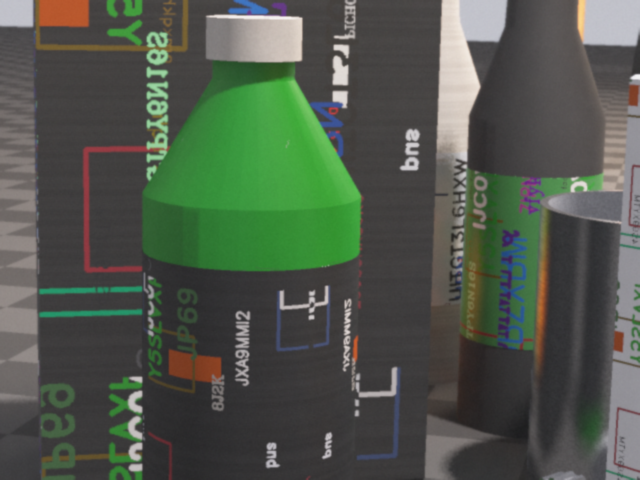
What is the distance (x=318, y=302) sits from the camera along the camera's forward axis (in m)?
0.434

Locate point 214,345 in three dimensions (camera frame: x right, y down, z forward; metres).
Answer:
(-0.032, 0.032, 0.430)

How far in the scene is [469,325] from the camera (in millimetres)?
631

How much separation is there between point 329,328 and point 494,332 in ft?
0.640

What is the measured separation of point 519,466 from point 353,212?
19.0 centimetres

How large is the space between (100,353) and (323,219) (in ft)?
0.456

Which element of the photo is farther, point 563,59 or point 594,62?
point 594,62

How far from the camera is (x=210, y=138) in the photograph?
0.432 meters

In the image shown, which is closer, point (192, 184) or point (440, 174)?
point (192, 184)

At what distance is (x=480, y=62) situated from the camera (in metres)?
3.635

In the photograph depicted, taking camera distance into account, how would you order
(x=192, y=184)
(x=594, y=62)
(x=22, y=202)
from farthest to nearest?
(x=594, y=62), (x=22, y=202), (x=192, y=184)

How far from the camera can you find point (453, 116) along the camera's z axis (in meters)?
0.681

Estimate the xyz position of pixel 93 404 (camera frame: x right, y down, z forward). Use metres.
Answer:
(-0.085, 0.062, 0.534)

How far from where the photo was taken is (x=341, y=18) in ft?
1.729

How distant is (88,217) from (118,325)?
42mm

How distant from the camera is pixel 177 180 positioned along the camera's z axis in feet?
1.419

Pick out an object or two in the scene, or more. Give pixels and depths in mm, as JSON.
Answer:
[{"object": "bottle", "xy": [250, 277], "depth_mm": 425}]

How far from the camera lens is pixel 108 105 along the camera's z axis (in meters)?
0.515
